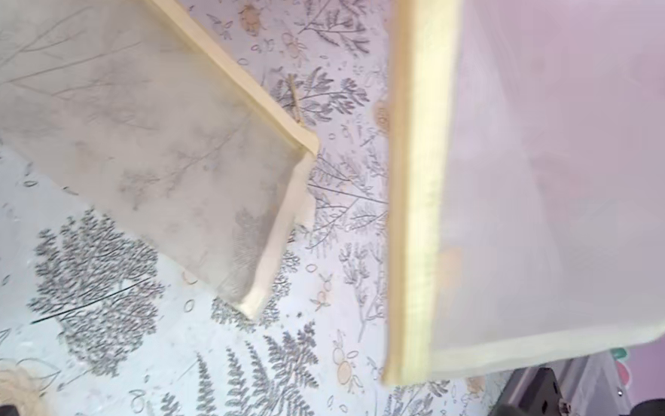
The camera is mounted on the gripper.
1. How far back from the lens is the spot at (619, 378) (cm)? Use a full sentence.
The spot at (619, 378) appears at a camera distance of 67.5 centimetres.
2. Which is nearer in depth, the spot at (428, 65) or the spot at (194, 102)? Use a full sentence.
Depth-wise, of the spot at (428, 65) and the spot at (194, 102), the nearer is the spot at (428, 65).
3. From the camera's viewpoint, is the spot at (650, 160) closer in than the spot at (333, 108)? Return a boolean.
True
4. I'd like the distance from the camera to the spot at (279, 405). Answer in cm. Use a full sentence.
The z-distance from the camera to the spot at (279, 405) is 27.5 centimetres.
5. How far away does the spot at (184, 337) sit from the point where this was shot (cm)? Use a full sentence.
The camera sees the spot at (184, 337) at a depth of 23.6 centimetres.
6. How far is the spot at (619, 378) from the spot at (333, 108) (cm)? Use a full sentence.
Going straight from the spot at (619, 378) to the spot at (333, 108) covers 52.3 centimetres.
